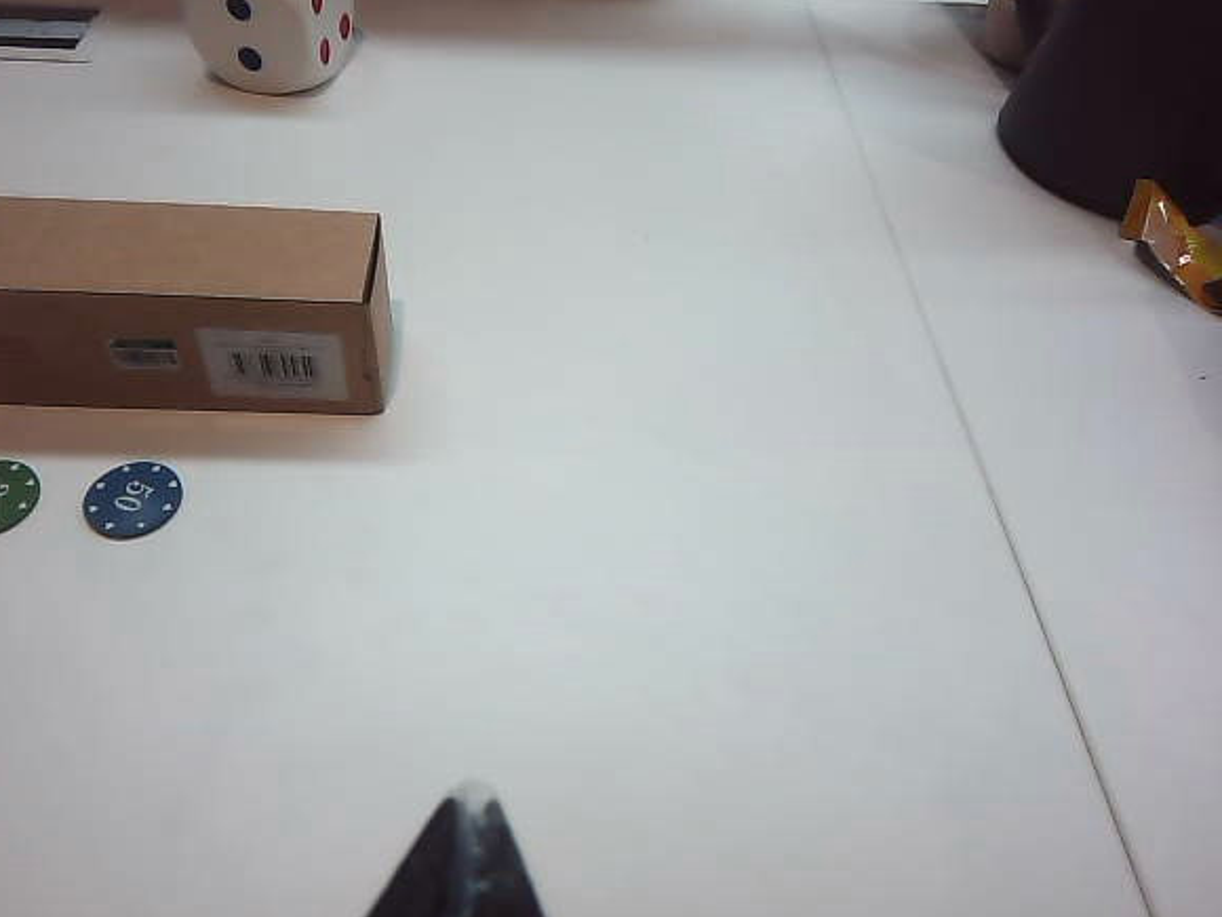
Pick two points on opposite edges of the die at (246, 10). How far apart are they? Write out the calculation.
Actual size ≈ 10.3 cm
Edges: (184, 10), (352, 10)
Size in the image = 352 − 184 = 168 px
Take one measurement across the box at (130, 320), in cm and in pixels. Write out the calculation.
Actual size ≈ 8.9 cm
Edges: (127, 405), (135, 203)
Size in the image = √((135 − 127)² + (405 − 203)²) = 202 px
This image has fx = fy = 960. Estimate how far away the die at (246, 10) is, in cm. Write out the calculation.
Depth = focal length × actual size ÷ size in the image = 960 × 10.3 ÷ 168 = 58.9 cm
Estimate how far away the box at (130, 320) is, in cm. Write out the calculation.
Depth = focal length × actual size ÷ size in the image = 960 × 8.9 ÷ 202 = 42.3 cm
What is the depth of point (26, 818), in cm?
31.6
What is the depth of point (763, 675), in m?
0.365
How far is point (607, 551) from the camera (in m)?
0.398
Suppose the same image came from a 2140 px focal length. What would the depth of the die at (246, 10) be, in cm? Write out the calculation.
Depth = focal length × actual size ÷ size in the image = 2140 × 10.3 ÷ 168 = 131.2 cm
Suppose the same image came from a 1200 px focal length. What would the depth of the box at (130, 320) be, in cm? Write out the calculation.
Depth = focal length × actual size ÷ size in the image = 1200 × 8.9 ÷ 202 = 52.9 cm
